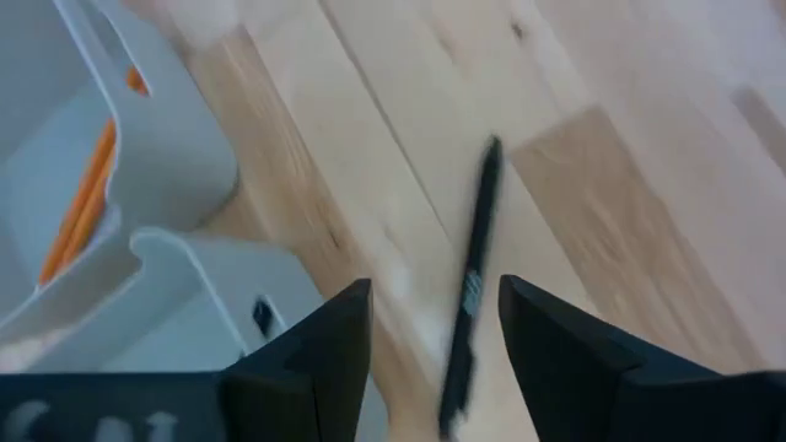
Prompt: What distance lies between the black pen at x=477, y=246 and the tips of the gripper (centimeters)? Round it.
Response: 8

